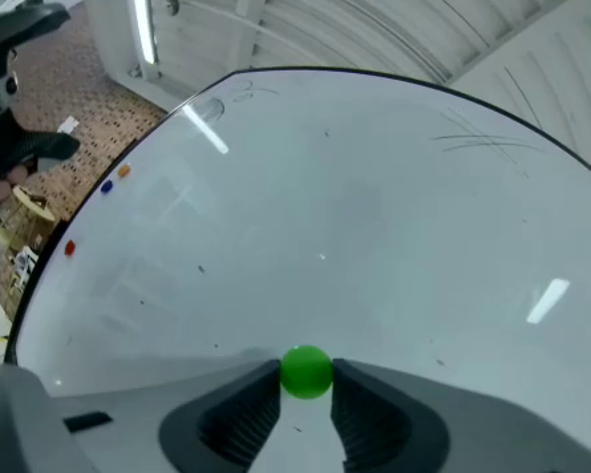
Operator: Which is closer: pixel (413, 137), the green magnet at (307, 372)? Answer in a sentence.
Robot: Pretty sure it's the green magnet at (307, 372).
Operator: What distance separates the green magnet at (307, 372) from pixel (316, 265)? Tell me briefly.
Robot: Approximately 75 millimeters.
Operator: How far is pixel (207, 323) from pixel (146, 358)? Answer in a sentence.
Robot: That's roughly 70 millimeters.
Operator: Check: pixel (207, 323) nearer than 200 millimeters to camera? True or false?
Robot: True
Operator: what's the real distance pixel (332, 371) to pixel (337, 229)
Tell me briefly.
Robot: Somewhere around 104 millimeters.
